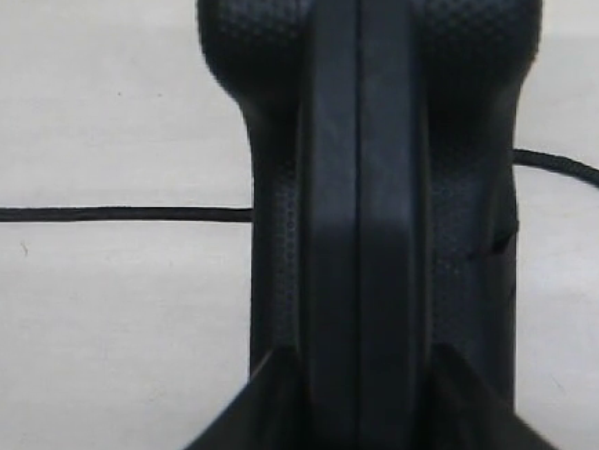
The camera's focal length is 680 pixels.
Camera distance of the case at (362, 141)? -> 4.1 in
what is distance of pixel (322, 82) to the camera -> 4.2 in
Give me the range from the camera to pixel (533, 211). -> 12.2 in
Pixel (352, 195) or pixel (33, 359), farther from camera? -> Pixel (33, 359)
Distance of pixel (439, 427) from the lens? -> 3.8 in
At what distance from the camera does pixel (178, 87) appear? -> 13.6 in
Distance of pixel (146, 209) from the lens? -> 13.4 in
